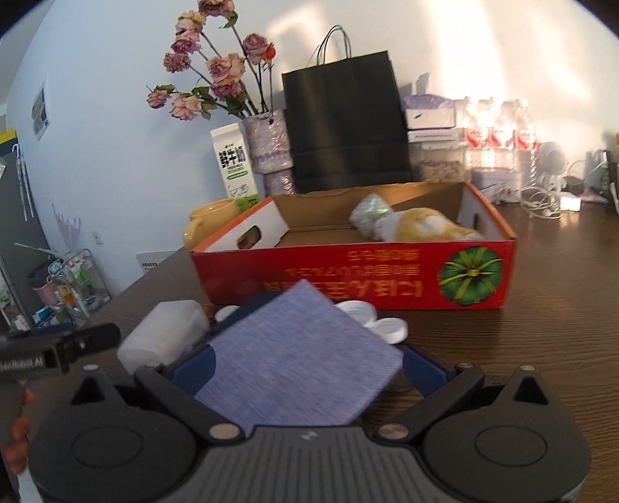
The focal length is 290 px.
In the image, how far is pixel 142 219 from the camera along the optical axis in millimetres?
1091

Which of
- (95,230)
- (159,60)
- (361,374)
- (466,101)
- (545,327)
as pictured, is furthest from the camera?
(95,230)

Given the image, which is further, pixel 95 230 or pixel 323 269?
pixel 95 230

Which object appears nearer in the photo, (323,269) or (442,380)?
(442,380)

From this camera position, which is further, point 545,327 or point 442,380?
point 545,327

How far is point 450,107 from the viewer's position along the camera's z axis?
0.429 m

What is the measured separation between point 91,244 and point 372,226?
5.733ft

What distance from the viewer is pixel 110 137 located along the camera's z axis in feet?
3.028

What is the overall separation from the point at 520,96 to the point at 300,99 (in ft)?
1.732

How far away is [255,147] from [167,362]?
0.558 metres

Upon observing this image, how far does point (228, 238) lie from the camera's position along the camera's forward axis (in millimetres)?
367

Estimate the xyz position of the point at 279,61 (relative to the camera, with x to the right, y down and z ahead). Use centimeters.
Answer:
(-8.0, -57.4, 59.6)

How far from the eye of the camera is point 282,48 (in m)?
0.574

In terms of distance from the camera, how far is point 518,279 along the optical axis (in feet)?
0.849

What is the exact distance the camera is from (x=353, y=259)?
0.246m

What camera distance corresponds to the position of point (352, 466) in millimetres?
46

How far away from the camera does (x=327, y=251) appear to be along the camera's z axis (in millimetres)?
249

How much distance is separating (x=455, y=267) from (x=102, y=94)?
57.17 inches

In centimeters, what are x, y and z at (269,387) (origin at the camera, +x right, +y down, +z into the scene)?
(-2.3, 6.2, 15.7)

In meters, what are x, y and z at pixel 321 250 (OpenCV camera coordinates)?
(0.010, -0.026, 0.250)

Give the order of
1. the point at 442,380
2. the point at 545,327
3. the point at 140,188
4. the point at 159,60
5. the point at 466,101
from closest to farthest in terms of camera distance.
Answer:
the point at 442,380 → the point at 545,327 → the point at 466,101 → the point at 159,60 → the point at 140,188

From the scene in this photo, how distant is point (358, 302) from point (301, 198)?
27.1 cm

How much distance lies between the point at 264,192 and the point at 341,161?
0.238m
